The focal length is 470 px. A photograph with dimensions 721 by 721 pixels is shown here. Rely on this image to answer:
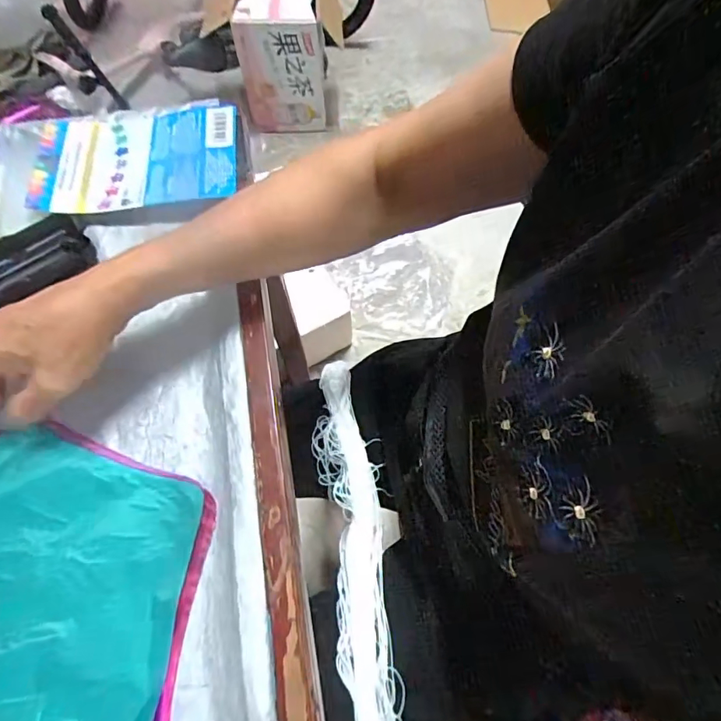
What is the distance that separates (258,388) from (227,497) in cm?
8.4

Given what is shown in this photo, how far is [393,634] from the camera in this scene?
44.4 cm

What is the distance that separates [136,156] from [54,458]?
0.931 ft

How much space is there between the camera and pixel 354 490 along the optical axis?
52.4 centimetres

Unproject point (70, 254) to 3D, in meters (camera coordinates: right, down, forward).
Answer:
(-0.252, -0.092, 0.425)

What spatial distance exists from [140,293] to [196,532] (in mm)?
169

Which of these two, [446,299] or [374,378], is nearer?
[374,378]

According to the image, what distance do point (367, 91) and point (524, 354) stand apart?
161.8 cm

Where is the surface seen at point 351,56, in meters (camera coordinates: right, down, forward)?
(-0.026, -1.054, 1.640)

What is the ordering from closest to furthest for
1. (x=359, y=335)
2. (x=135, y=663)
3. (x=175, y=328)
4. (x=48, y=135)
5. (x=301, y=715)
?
(x=301, y=715), (x=135, y=663), (x=175, y=328), (x=48, y=135), (x=359, y=335)

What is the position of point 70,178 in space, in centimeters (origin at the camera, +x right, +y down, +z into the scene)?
(-26.3, -16.5, 44.5)

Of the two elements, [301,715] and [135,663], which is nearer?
[301,715]

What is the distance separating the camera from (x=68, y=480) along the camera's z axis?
349mm

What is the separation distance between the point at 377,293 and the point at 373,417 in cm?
73.0

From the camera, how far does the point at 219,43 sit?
1440 millimetres

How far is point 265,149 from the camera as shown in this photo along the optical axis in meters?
1.42

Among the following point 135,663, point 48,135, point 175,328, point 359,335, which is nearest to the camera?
point 135,663

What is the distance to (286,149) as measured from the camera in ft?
4.78

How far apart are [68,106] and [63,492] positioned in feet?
5.05

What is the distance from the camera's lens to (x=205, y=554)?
323mm

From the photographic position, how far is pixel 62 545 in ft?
1.10

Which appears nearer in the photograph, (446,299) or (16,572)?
(16,572)

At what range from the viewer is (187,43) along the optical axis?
1.45 m
